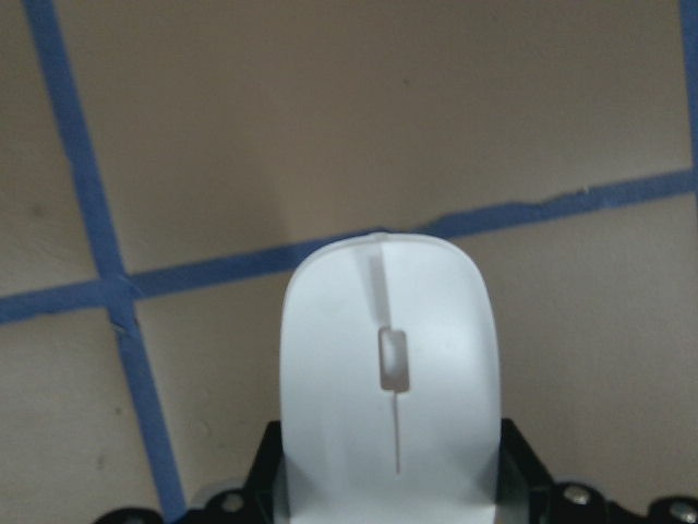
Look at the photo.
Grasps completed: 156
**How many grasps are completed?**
156 grasps.

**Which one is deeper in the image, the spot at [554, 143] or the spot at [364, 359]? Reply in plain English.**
The spot at [554, 143] is further.

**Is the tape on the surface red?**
No, it's blue.

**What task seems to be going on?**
Picking up or placing a computer mouse.

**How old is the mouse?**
I can't tell the mouse's age from the photo.

